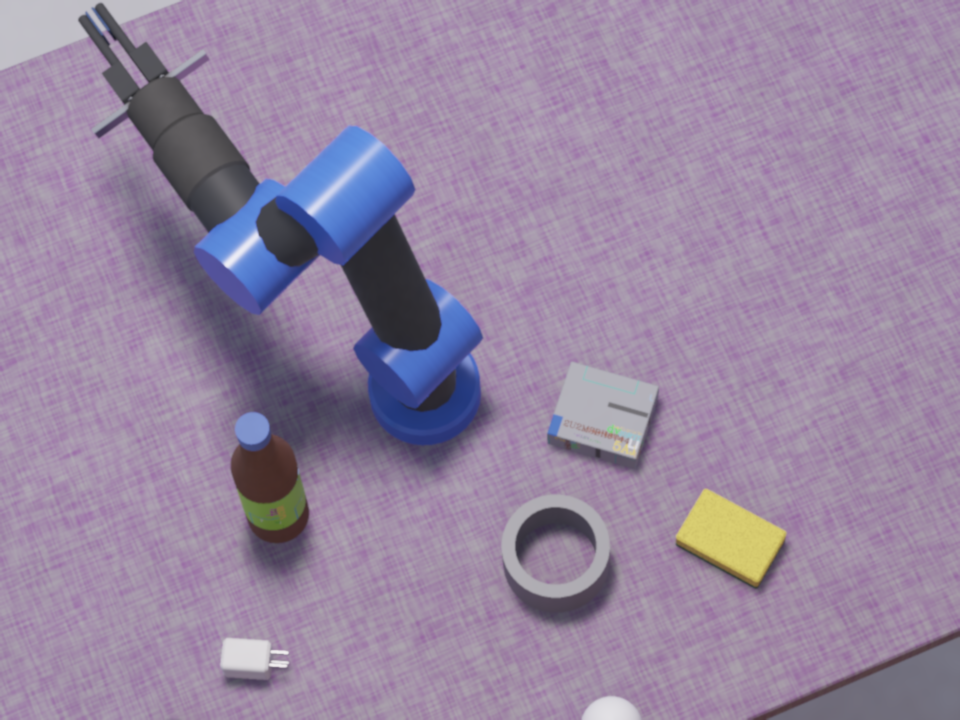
### How far back from the lens is the plug at (x=249, y=659)? Answer in a sentence.
The estimated depth of the plug at (x=249, y=659) from the camera is 2.65 metres.

### What is the depth value of the bottle at (x=268, y=481)? Answer in a sentence.
The bottle at (x=268, y=481) lies at roughly 2.59 metres from the camera.

### What's the camera depth reading for the sponge at (x=730, y=538)? Answer in a sentence.
The depth of the sponge at (x=730, y=538) is 2.69 metres.

### Calculate the distance from the spot at pixel (x=149, y=424) to the plug at (x=249, y=659). Answer in a sentence.
The plug at (x=249, y=659) lies at a distance from the spot at pixel (x=149, y=424) of about 0.27 metres.

### For this image, determine the depth of the spot at pixel (x=149, y=424). Answer in a sentence.
The scene depth at the spot at pixel (x=149, y=424) is 2.78 metres.

